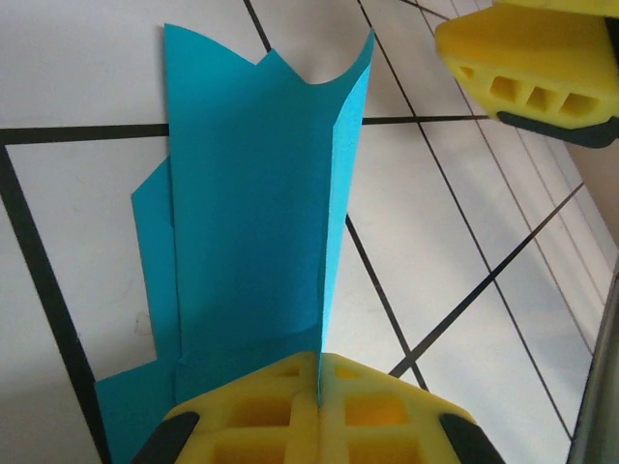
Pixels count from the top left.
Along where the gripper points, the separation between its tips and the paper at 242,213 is 36 mm.
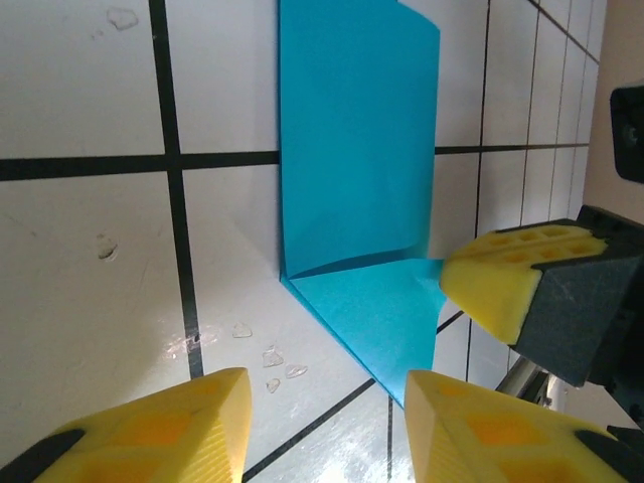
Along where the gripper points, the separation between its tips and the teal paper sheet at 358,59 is 89 mm.
